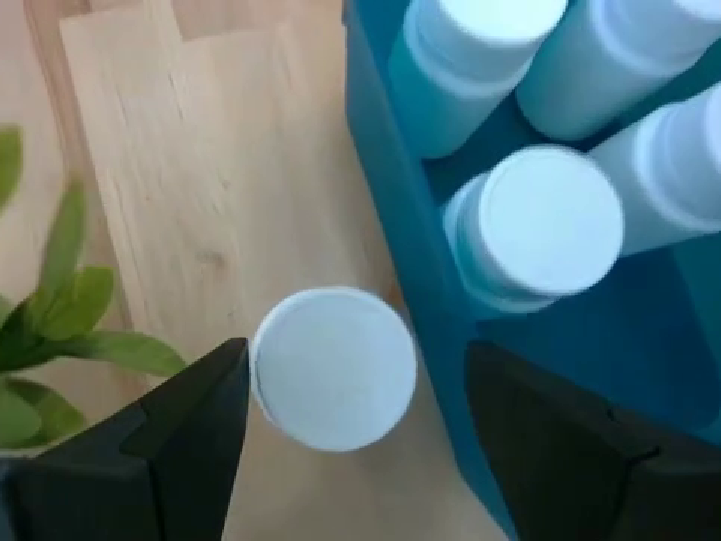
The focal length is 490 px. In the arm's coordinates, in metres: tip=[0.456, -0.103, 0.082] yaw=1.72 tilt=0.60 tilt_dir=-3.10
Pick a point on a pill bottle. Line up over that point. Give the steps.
Pill bottle: at (334, 368)
Where the gripper would land: (360, 360)
Error right in the picture ≈ -0.006 m
Error up in the picture ≈ -0.002 m
Picture right, in the arm's axes = (cos(yaw), sin(yaw)) = (cos(1.72), sin(1.72)) = (-0.149, 0.989)
Picture up, in the arm's axes = (-sin(yaw), cos(yaw)) = (-0.989, -0.149)
Move = error right * picture right + error up * picture up = -0.006 * (-0.149, 0.989) + (-0.002) * (-0.989, -0.149) = (0.003, -0.006) m
Target = tip + move = (0.456, -0.103) + (0.003, -0.006) = (0.459, -0.109) m
Length of the move = sqrt(0.003^2 + (-0.006)^2) = 0.007 m
Lined up to begin with (within 0.02 m)? 0.007 < 0.02, so yes
